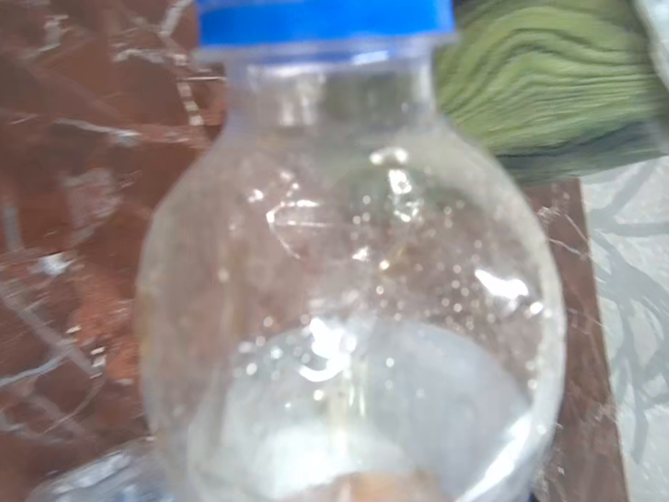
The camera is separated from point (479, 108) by 28.5cm.
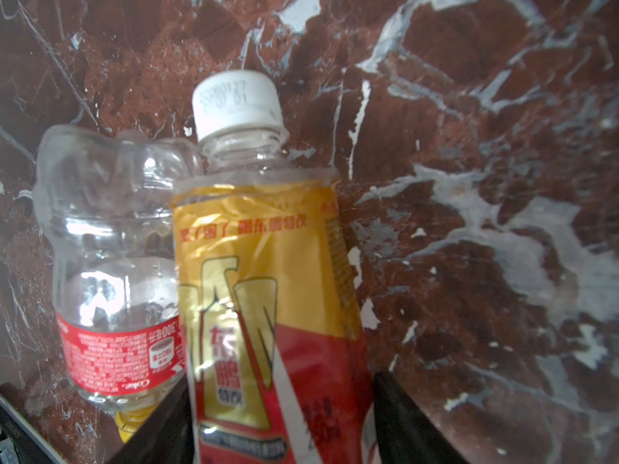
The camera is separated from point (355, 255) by 11.2cm.
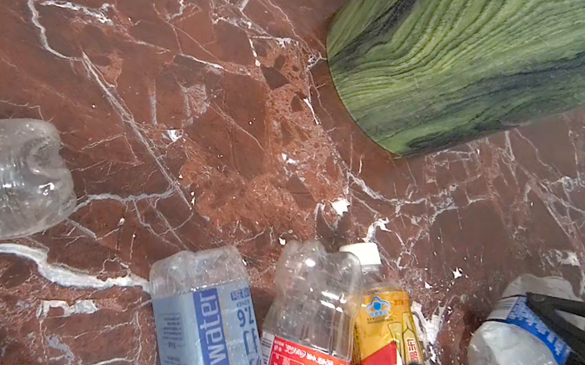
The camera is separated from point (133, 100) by 30.4cm.
